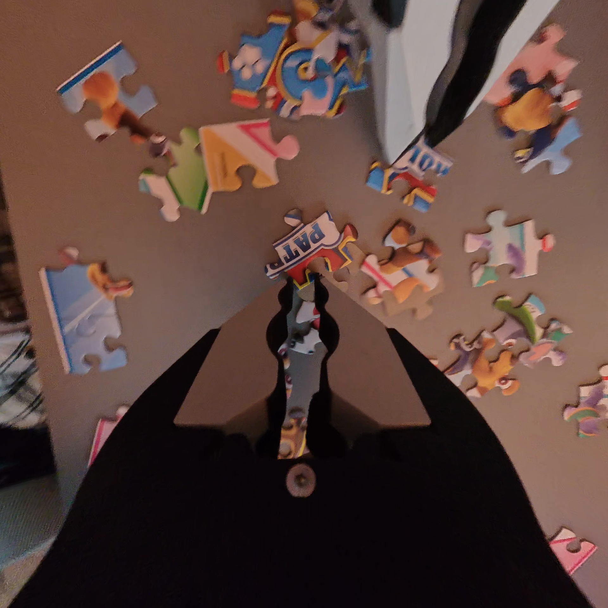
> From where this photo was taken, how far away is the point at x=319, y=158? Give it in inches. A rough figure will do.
Seen from the camera, the point at x=319, y=158 lies at a depth of 6in.
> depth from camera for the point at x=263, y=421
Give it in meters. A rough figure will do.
Along the camera's viewing axis, the point at x=263, y=421 is 0.07m out.
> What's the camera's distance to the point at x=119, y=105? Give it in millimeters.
Relative to the camera, the point at x=119, y=105 sits at a depth of 139mm.
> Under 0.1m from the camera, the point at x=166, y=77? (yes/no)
no
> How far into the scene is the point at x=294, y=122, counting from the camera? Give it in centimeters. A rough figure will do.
The range from the camera to the point at x=294, y=122 is 14cm.
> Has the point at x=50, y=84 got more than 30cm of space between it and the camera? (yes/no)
no
